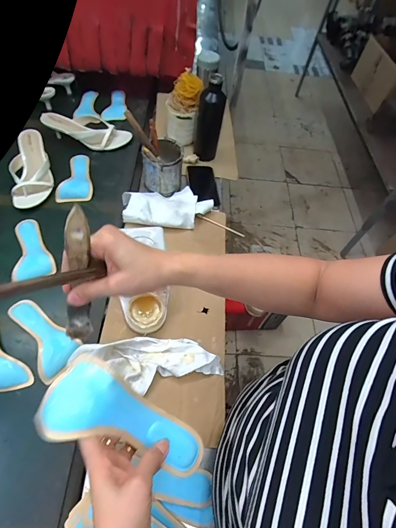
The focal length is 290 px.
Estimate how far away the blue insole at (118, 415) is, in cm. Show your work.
Opposite edges: (39, 404), (203, 447)
Physical span ≈ 18.9 cm
Span in pixels = sqrt((203 - 39)^2 + (447 - 404)^2) = 170 px
Distance = focal length * physical span / span in pixels = 290 * 18.9 / 170 = 32.2 cm
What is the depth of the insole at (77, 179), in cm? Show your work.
Opposite edges: (75, 155), (75, 202)
Physical span ≈ 13.3 cm
Span in pixels = 202 - 155 = 47 px
Distance = focal length * physical span / span in pixels = 290 * 13.3 / 47 = 82.1 cm
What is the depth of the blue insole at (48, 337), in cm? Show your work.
Opposite edges: (7, 312), (66, 363)
Physical span ≈ 15.7 cm
Span in pixels = sqrt((66 - 7)^2 + (363 - 312)^2) = 78 px
Distance = focal length * physical span / span in pixels = 290 * 15.7 / 78 = 58.4 cm
